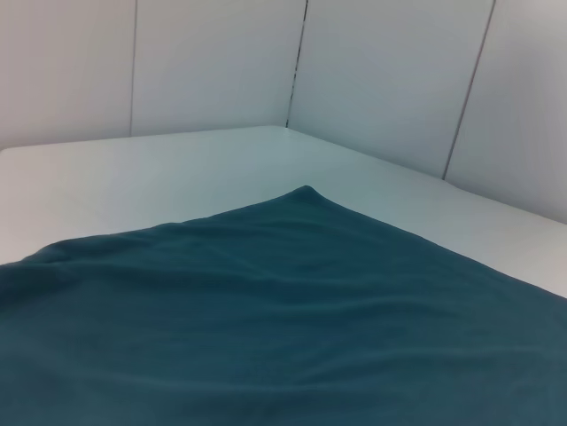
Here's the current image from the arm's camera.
Identify whichever of the spot at pixel (179, 288) and the shirt at pixel (301, 200) lies farther from the camera. Answer in a sentence.
In this photo, of the spot at pixel (179, 288) and the shirt at pixel (301, 200), the more distant one is the shirt at pixel (301, 200).
Tell me: the spot at pixel (52, 401) or the spot at pixel (423, 141), which is nearer the camera? Answer in a sentence.
Depth-wise, of the spot at pixel (52, 401) and the spot at pixel (423, 141), the nearer is the spot at pixel (52, 401).
Measure the spot at pixel (423, 141) to the shirt at pixel (301, 200), straight line. Answer in a sentence.
The vector from the spot at pixel (423, 141) to the shirt at pixel (301, 200) has a length of 36cm.
For my depth test, please say which of the spot at pixel (227, 118) and the spot at pixel (444, 364) is the farther object. Answer in a sentence.
Given the spot at pixel (227, 118) and the spot at pixel (444, 364), the farther one from the lens is the spot at pixel (227, 118).
Pick the farther one: the spot at pixel (322, 200) or the spot at pixel (362, 376). Answer in a sentence.
Comparing the spot at pixel (362, 376) and the spot at pixel (322, 200), the more distant object is the spot at pixel (322, 200).
